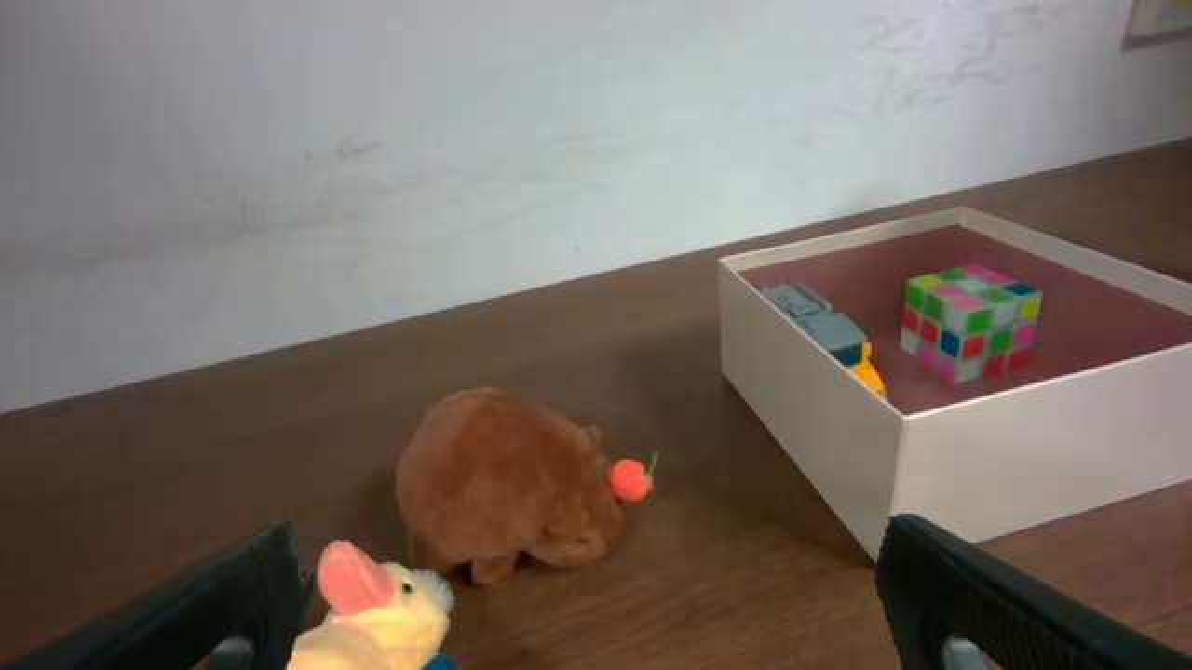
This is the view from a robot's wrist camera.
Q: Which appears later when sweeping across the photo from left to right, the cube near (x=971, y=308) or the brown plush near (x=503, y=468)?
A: The cube.
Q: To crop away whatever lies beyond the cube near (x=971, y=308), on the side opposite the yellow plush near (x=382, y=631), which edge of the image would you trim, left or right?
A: Right.
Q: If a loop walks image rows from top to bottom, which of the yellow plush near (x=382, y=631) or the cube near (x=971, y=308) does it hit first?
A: The cube.
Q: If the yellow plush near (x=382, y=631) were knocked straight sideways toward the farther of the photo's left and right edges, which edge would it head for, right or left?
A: Right.
